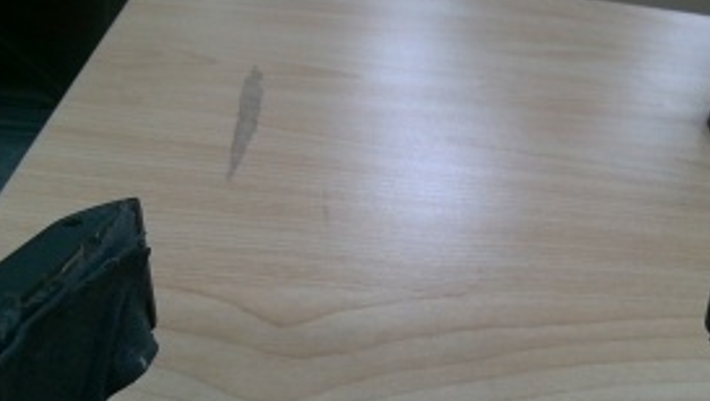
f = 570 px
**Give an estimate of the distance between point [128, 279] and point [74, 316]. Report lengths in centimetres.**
1.3 centimetres.

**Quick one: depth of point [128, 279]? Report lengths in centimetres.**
7.9 centimetres.

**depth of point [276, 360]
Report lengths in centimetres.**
14.9 centimetres.

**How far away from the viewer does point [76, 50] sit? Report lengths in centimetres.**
121.2 centimetres.

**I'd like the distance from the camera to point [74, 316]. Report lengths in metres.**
0.067 metres.

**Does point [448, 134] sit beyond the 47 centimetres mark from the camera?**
No.

